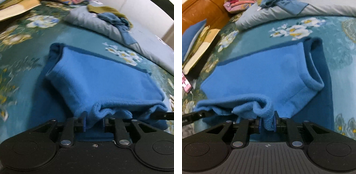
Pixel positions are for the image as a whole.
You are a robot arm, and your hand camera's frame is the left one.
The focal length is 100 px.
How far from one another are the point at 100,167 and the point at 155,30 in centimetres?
217.1

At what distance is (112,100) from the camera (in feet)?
0.51

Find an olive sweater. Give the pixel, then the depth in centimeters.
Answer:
(103,9), 65.0 centimeters

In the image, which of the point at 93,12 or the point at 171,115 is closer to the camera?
the point at 171,115

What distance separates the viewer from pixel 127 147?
51mm

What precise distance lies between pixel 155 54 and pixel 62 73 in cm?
63.0

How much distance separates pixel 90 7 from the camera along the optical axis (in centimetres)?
56.7

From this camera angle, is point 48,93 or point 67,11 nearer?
point 48,93

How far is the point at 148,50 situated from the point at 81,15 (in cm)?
45.0

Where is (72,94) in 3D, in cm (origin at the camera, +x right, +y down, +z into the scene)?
(-2.6, 1.2, 17.0)

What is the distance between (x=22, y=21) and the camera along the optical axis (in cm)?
37.2

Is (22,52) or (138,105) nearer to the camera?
(138,105)

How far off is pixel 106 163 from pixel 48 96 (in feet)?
0.67

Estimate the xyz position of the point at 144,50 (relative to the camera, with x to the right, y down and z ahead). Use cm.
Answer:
(33.9, -22.2, 49.8)

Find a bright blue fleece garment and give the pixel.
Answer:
(101,80)

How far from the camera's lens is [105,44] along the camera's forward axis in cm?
45.1

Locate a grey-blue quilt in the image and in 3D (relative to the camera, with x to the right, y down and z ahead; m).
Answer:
[96, 24], at (0.045, -0.328, 0.442)

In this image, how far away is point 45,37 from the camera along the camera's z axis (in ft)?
1.14

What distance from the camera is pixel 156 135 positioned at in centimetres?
5.5

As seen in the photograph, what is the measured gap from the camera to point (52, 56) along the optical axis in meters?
0.27
